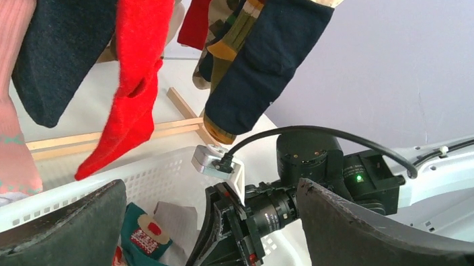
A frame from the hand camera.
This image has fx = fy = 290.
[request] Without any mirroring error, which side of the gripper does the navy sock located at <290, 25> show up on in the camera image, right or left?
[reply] right
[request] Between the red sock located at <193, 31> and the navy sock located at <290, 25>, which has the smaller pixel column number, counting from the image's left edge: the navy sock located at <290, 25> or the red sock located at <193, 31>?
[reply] the red sock
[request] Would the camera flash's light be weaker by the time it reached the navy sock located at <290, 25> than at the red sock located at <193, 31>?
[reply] no
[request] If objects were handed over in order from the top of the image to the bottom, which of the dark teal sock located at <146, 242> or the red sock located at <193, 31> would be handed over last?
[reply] the dark teal sock
